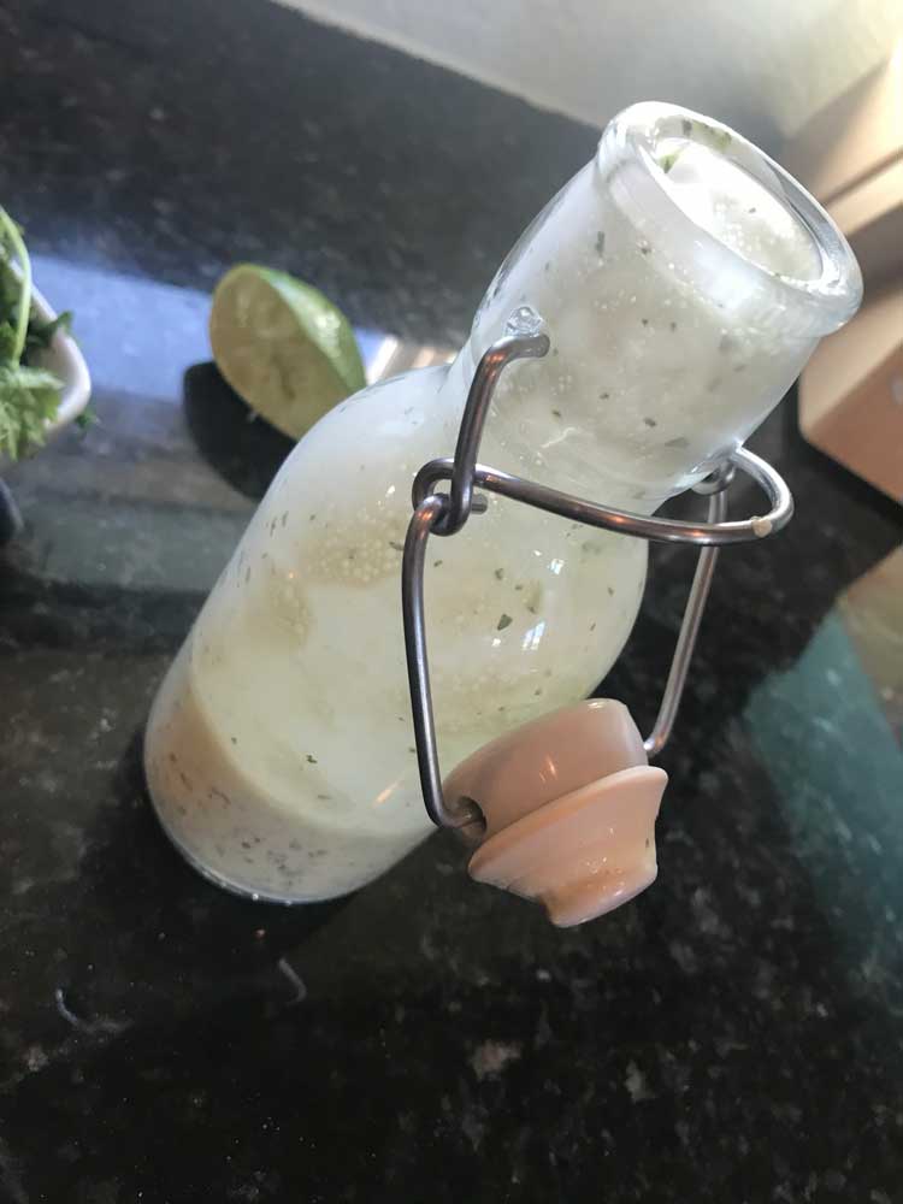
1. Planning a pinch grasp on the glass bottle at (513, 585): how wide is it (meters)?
0.06
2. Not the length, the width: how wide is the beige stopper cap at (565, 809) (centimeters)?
3
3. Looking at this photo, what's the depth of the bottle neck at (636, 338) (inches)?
9
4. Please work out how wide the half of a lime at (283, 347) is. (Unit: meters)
0.04
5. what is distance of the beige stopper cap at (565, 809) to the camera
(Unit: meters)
0.23
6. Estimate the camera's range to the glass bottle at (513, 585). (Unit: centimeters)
26
